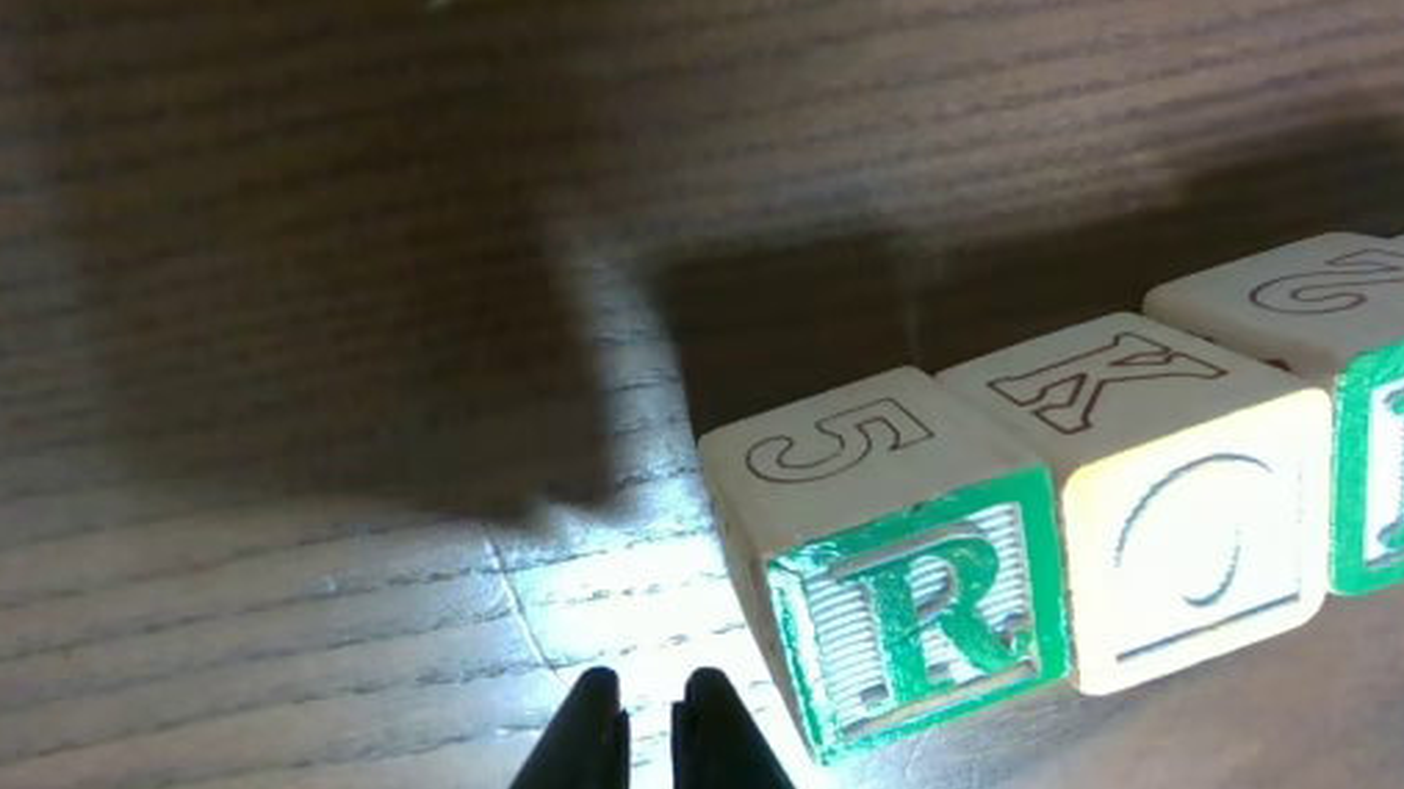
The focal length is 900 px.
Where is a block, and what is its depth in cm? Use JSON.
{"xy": [879, 496], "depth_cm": 8.8}
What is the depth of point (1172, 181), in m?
0.110
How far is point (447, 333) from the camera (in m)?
0.102
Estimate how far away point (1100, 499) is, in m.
0.088
